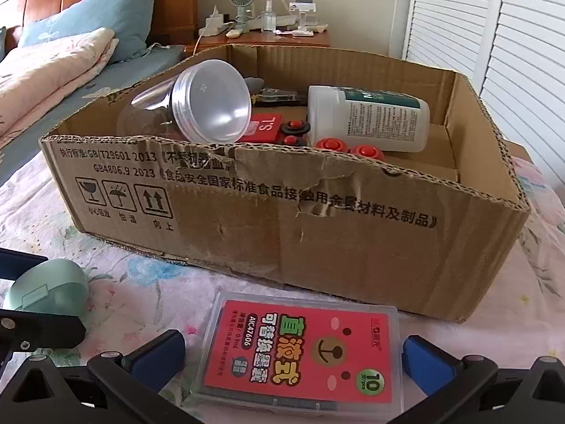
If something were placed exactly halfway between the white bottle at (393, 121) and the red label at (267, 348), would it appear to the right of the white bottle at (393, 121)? no
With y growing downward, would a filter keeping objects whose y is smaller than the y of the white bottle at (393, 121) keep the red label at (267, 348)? no
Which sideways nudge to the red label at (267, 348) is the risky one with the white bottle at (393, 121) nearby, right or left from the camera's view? right
